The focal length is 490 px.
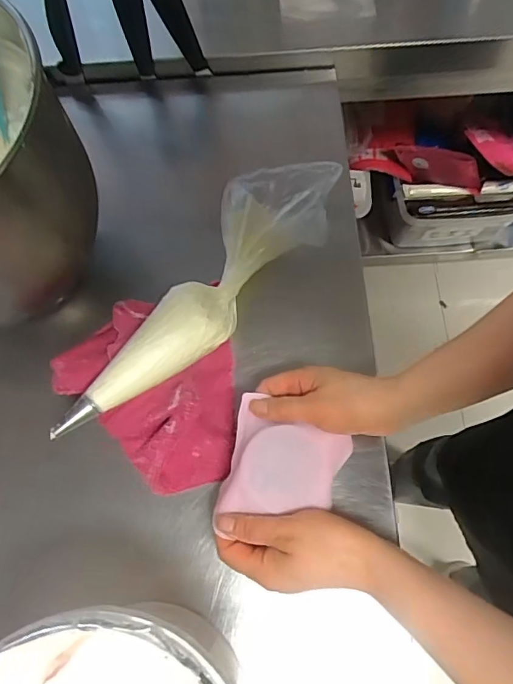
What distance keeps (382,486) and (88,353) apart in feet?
0.90

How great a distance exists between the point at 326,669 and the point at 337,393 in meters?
0.22

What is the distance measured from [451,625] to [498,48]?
60.4cm

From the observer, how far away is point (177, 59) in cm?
56.0

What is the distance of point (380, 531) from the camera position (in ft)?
1.31

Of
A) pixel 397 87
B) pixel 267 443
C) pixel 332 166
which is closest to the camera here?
pixel 267 443

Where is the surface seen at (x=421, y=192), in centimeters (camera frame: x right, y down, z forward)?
(37.2, -33.7, 109.8)

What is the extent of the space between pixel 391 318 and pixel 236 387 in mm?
1085

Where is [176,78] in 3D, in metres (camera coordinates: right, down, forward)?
(-0.095, -0.315, 0.581)

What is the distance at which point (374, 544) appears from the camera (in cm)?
32.4

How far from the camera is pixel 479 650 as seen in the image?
10.75 inches

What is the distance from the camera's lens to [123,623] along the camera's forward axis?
0.26m

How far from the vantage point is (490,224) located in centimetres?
112.8

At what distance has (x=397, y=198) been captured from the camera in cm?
111.0

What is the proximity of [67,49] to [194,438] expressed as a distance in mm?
429

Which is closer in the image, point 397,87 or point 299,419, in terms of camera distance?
point 299,419

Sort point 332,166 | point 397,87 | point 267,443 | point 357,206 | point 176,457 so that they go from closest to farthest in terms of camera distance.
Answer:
point 267,443 → point 176,457 → point 332,166 → point 397,87 → point 357,206

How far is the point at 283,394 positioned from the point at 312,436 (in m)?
0.04

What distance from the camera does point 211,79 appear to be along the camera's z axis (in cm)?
58.5

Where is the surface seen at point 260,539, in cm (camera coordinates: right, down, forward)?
(0.3, 14.2, 35.1)

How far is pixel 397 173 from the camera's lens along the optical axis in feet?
3.52

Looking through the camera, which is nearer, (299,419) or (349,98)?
(299,419)

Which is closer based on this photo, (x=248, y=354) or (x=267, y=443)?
(x=267, y=443)
